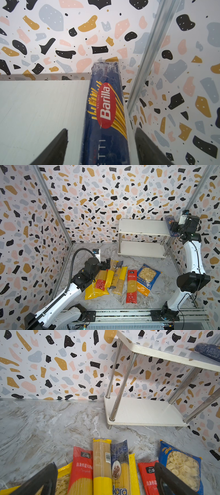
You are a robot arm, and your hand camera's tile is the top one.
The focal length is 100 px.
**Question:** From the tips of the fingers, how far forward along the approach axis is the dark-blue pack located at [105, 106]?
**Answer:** 6 centimetres.

